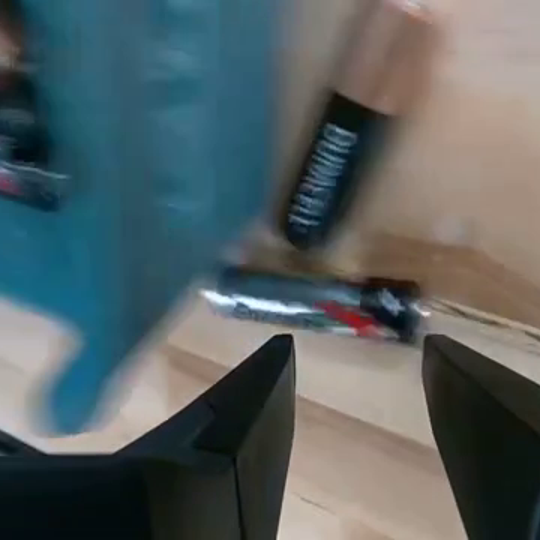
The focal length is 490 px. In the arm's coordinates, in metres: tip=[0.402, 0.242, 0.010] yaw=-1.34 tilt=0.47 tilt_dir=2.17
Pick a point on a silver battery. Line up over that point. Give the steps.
Silver battery: at (315, 305)
Going straight down, the gripper lands at: (371, 340)
Error right in the picture ~ -0.015 m
Error up in the picture ~ 0.007 m
Picture right, in the arm's axes = (cos(yaw), sin(yaw)) = (cos(-1.34), sin(-1.34)) = (0.229, -0.973)
Picture up, in the arm's axes = (-sin(yaw), cos(yaw)) = (0.973, 0.229)
Move = error right * picture right + error up * picture up = -0.015 * (0.229, -0.973) + 0.007 * (0.973, 0.229) = (0.003, 0.016) m
Target = tip + move = (0.402, 0.242) + (0.003, 0.016) = (0.405, 0.258) m
Length of the move = sqrt(0.003**2 + 0.016**2) = 0.016 m
Lined up before moving (within 0.02 m)? 0.016 < 0.02, so yes
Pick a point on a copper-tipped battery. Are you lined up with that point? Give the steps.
Copper-tipped battery: at (350, 132)
Going straight down, the gripper lands at: (371, 340)
Error right in the picture ~ -0.010 m
Error up in the picture ~ 0.045 m
Picture right, in the arm's axes = (cos(yaw), sin(yaw)) = (cos(-1.34), sin(-1.34)) = (0.229, -0.973)
Picture up, in the arm's axes = (-sin(yaw), cos(yaw)) = (0.973, 0.229)
Move = error right * picture right + error up * picture up = -0.010 * (0.229, -0.973) + 0.045 * (0.973, 0.229) = (0.041, 0.020) m
Target = tip + move = (0.402, 0.242) + (0.041, 0.020) = (0.443, 0.262) m
Length of the move = sqrt(0.041**2 + 0.020**2) = 0.046 m
Lined up (within 0.02 m)? 0.046 >= 0.02, so no
